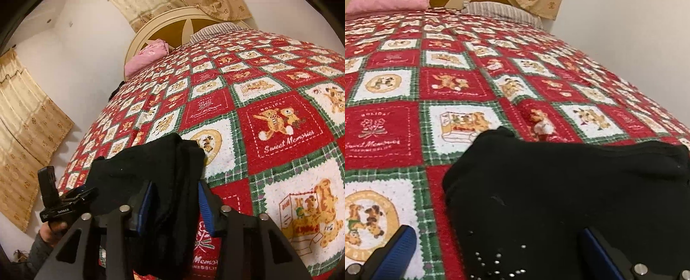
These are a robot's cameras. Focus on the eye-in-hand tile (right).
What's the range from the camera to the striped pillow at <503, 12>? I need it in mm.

I'd estimate 1249mm.

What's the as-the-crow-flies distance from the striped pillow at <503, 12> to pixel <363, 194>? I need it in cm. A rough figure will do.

Straight line: 153cm.

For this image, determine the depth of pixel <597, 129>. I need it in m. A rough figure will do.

The depth is 0.26m.

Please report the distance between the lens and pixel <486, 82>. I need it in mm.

Somewhere near 287mm.

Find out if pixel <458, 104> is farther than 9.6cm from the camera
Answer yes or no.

Yes

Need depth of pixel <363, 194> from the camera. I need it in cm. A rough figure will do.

It's 10cm away.

